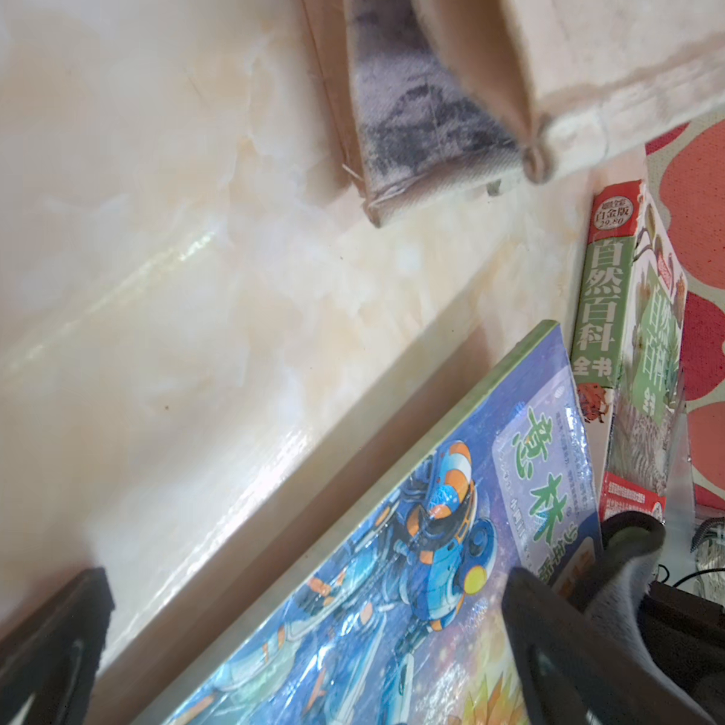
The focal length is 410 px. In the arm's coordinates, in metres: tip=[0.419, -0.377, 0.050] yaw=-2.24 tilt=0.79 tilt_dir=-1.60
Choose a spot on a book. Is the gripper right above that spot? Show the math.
Book: at (371, 638)
Spot straight below the gripper: (234, 531)
Gap right in the picture ~ 0.040 m
Gap up in the picture ~ -0.038 m
Picture right, in the arm's axes = (cos(yaw), sin(yaw)) = (cos(-2.24), sin(-2.24)) = (-0.620, -0.784)
Picture up, in the arm's axes = (-sin(yaw), cos(yaw)) = (0.784, -0.620)
Move = gap right * picture right + gap up * picture up = 0.040 * (-0.620, -0.784) + (-0.038) * (0.784, -0.620) = (-0.055, -0.008) m
Target = tip + move = (0.419, -0.377) + (-0.055, -0.008) = (0.364, -0.385) m
Distance to move = sqrt((-0.055)**2 + (-0.008)**2) = 0.056 m
Lined up (within 0.02 m)? 0.056 >= 0.02, so no
